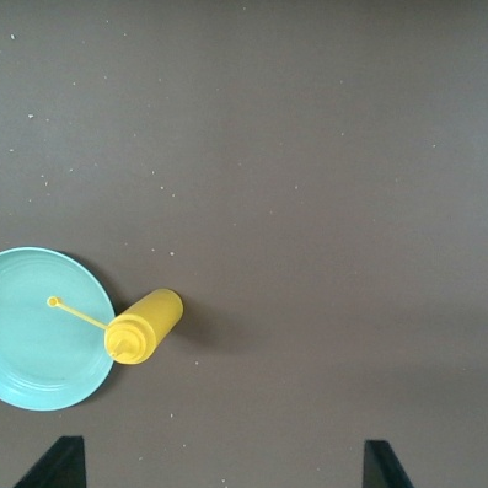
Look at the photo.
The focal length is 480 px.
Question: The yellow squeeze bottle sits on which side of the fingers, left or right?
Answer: left

